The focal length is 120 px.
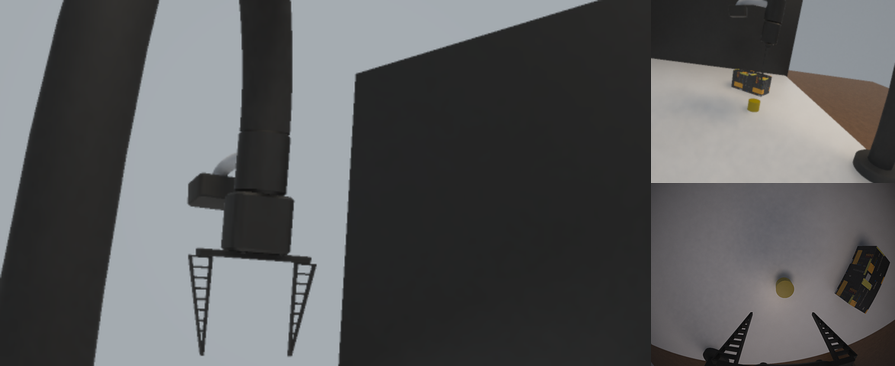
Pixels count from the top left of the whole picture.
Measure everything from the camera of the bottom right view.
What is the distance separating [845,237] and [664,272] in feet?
1.600

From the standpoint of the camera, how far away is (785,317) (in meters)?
0.259

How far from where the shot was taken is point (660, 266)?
9.35 inches

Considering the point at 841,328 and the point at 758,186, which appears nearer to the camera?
the point at 758,186

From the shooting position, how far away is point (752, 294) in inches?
9.78

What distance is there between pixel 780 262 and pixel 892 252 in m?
0.360

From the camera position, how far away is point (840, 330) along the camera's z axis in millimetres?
269

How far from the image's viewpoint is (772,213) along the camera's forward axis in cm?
21.7

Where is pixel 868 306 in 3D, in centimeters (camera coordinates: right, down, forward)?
(19.9, 6.6, 18.4)

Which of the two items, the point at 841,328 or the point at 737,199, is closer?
the point at 737,199

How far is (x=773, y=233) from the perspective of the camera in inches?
8.84

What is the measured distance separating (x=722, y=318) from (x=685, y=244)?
0.207 meters

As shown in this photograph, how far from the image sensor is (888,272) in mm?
237

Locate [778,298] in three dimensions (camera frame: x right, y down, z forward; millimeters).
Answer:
(11, 53, 250)

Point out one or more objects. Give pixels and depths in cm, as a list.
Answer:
- cap (784, 288): 21.6 cm
- box (863, 277): 17.4 cm

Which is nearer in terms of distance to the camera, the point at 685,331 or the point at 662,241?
the point at 662,241

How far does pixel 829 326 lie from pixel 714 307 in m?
0.298

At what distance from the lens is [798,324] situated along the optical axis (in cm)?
26.2
